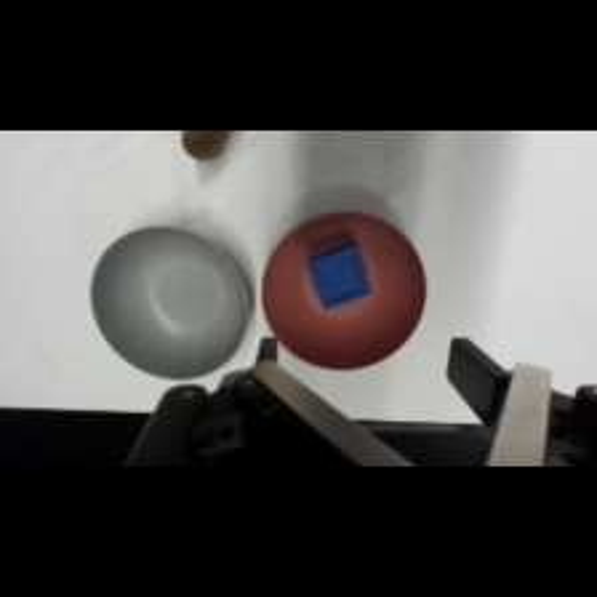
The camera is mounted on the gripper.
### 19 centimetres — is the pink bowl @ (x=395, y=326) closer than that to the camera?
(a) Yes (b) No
(b)

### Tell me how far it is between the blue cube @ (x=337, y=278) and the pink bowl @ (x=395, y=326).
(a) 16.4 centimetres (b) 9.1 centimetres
(b)

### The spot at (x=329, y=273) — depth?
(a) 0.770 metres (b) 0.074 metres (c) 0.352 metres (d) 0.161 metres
(c)

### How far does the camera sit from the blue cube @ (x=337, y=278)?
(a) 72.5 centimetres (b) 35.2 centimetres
(b)

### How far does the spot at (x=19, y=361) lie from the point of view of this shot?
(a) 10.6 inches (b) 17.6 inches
(b)

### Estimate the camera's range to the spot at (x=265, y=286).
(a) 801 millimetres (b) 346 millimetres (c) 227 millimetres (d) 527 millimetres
(b)

